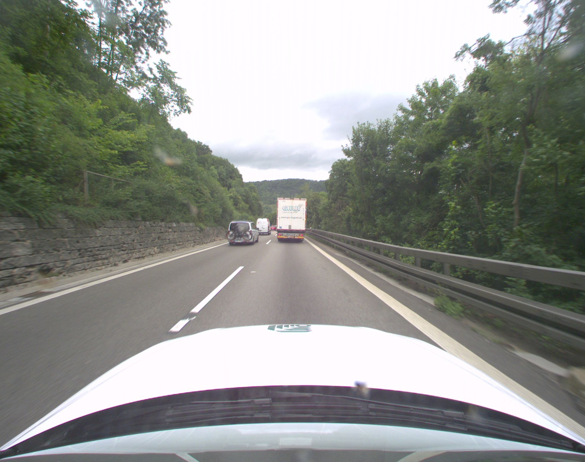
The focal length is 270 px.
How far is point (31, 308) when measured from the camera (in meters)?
4.97

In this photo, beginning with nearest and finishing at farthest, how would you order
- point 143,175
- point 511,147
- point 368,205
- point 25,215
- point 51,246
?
point 25,215 < point 51,246 < point 511,147 < point 143,175 < point 368,205

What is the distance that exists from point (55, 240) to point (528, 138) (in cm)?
1506

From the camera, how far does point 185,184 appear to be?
1813 centimetres

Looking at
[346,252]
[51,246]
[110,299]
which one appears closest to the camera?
[110,299]

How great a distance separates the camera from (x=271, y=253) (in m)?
14.6

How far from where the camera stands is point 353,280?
7.38 meters

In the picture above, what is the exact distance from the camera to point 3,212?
621 cm

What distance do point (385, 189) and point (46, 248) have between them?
66.7ft

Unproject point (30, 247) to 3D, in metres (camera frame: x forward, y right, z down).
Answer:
(6.62, -6.71, 0.43)

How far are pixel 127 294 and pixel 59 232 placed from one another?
387 centimetres

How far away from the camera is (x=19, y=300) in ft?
18.1

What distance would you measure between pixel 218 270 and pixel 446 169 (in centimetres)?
1269

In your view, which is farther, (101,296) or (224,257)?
(224,257)

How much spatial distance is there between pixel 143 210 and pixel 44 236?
544 cm

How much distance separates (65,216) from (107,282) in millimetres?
2807

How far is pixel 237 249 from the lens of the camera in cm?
1654

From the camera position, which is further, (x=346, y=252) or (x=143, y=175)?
(x=346, y=252)

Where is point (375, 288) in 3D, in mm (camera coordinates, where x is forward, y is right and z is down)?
(6366, 1931, 1341)

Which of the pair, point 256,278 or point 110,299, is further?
point 256,278

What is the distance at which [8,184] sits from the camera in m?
6.97

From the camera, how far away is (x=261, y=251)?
15550 millimetres

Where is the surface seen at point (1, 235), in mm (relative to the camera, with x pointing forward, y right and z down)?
(6033, -6813, 103)
